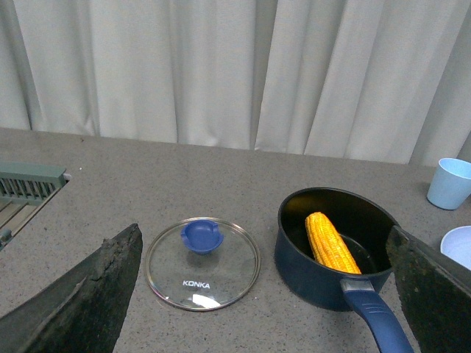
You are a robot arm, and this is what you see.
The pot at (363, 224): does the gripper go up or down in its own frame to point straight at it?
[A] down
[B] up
[A]
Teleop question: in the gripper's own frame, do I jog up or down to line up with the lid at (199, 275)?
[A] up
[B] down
[B]
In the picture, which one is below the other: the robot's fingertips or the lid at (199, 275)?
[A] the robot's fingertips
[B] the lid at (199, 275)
[B]
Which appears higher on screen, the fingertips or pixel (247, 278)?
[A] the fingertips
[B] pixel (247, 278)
[A]
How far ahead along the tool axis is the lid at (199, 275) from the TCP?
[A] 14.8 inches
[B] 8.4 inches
[B]
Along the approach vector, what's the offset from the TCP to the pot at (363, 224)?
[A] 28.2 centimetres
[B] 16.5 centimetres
[A]
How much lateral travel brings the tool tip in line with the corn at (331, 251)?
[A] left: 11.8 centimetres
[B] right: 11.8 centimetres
[B]
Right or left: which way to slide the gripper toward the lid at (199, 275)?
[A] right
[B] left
[B]
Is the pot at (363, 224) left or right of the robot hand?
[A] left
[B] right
[B]
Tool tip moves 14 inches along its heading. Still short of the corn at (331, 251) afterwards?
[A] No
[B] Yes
[A]
